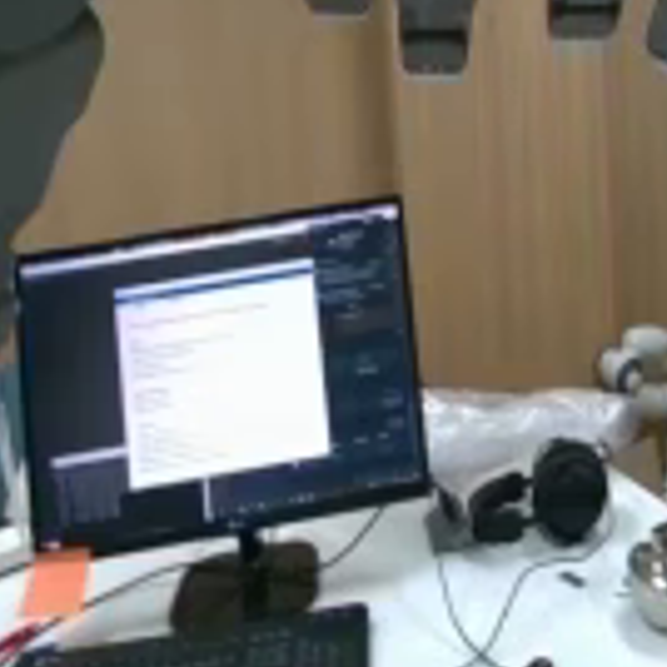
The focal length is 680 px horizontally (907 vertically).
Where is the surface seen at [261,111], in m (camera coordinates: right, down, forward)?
(-0.276, -0.649, 2.654)

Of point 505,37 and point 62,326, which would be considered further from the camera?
point 505,37

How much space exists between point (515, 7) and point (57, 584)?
2256mm

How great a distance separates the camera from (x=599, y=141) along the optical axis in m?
2.60

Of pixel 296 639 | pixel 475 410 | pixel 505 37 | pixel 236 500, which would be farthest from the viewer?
pixel 505 37

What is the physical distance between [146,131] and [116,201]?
230 mm

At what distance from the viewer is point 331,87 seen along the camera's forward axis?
8.672 ft

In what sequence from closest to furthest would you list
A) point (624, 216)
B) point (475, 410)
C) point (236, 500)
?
point (236, 500) → point (475, 410) → point (624, 216)

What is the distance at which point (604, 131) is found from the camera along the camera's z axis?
259.4 centimetres

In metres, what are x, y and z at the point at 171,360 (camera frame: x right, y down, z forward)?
(-0.221, 0.027, 0.973)

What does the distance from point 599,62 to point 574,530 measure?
202.6cm

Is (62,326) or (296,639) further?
(62,326)

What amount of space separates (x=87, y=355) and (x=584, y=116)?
219.2 centimetres

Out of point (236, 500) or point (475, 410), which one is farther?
point (475, 410)

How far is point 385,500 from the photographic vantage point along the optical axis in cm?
96.8

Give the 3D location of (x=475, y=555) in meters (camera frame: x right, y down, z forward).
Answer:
(0.205, 0.239, 0.979)

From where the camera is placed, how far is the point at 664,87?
2879mm

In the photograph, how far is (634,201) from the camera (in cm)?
291.2

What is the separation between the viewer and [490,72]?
2552mm

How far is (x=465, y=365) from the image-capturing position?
263.2 centimetres

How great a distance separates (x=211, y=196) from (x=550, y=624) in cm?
212.1

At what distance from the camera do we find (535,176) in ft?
8.50

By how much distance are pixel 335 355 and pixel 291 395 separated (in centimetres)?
7.5
